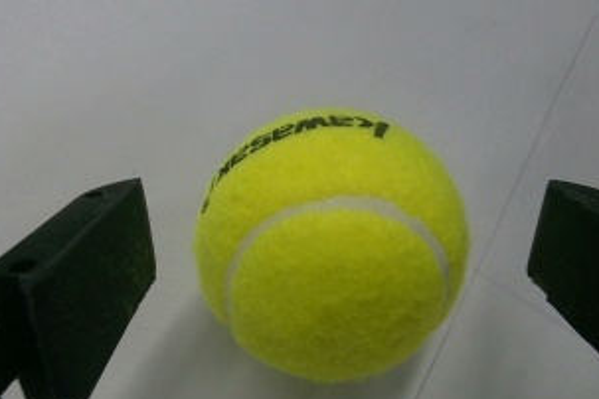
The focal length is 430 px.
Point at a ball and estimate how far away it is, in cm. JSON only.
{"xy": [337, 241], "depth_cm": 7.8}
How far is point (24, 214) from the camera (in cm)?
13.5
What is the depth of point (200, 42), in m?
0.18
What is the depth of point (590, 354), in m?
0.15
